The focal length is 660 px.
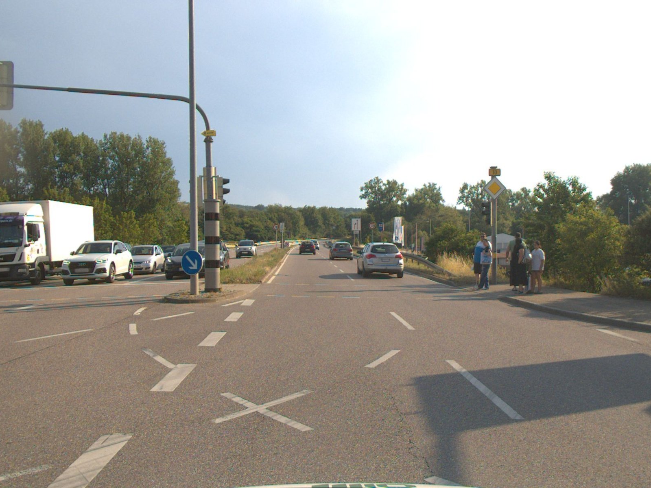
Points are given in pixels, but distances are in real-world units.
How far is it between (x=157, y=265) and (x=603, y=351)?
2705cm

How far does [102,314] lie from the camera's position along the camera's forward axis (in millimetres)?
13651

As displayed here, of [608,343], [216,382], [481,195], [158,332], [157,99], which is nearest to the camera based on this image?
[216,382]

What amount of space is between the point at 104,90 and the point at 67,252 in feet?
45.0

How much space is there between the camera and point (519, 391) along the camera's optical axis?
680 centimetres

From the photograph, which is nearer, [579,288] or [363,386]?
[363,386]

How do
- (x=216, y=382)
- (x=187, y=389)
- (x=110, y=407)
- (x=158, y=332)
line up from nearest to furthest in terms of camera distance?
(x=110, y=407), (x=187, y=389), (x=216, y=382), (x=158, y=332)

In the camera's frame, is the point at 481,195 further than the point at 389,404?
Yes

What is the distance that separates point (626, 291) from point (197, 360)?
12.6 meters

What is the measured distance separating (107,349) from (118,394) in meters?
2.80

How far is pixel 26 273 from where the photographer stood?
26.2 meters

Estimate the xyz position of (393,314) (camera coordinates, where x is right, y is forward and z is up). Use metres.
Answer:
(1.43, 13.89, -1.43)

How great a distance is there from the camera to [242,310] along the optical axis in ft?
46.4

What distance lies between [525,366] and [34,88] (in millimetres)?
15956

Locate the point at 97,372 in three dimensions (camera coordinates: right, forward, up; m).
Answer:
(-2.63, 7.62, -1.42)

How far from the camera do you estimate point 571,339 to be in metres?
10.4

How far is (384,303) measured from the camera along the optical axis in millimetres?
16626

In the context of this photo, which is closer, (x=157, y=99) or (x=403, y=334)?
(x=403, y=334)

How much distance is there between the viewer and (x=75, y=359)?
828 cm

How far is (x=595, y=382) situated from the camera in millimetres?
7235

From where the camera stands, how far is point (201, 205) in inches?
734

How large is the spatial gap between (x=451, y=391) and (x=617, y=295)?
1147 centimetres

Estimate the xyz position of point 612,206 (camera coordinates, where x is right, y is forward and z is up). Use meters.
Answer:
(8.92, 20.33, 1.10)
